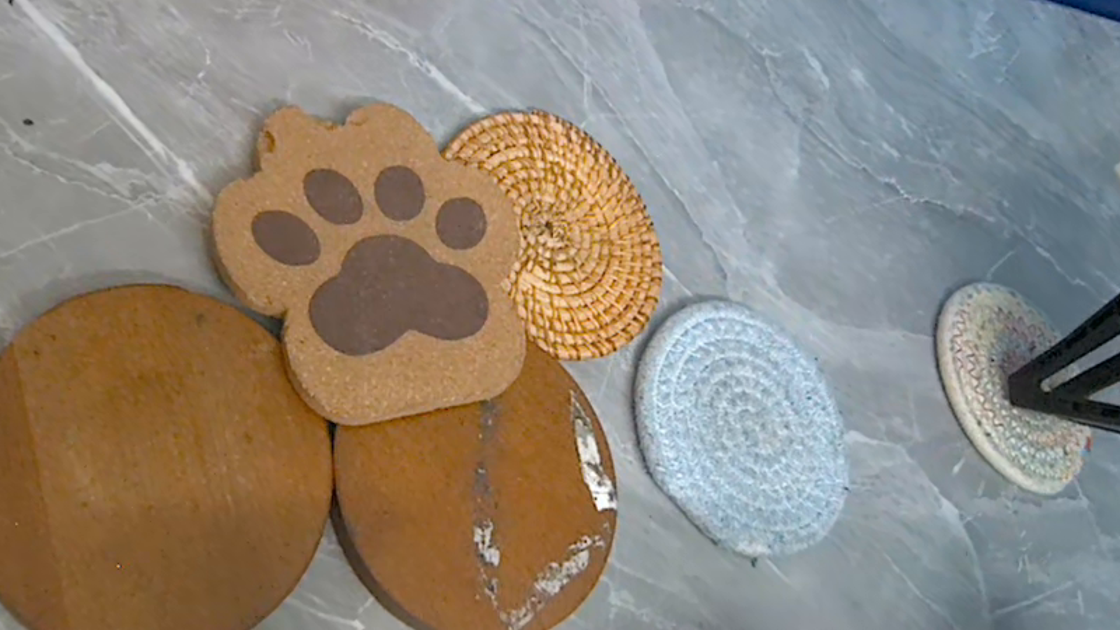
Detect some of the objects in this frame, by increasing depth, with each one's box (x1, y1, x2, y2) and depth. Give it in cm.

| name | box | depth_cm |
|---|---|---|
| paw-shaped cork coaster | [213, 105, 528, 426] | 34.5 |
| light blue round coaster | [634, 301, 848, 557] | 39.8 |

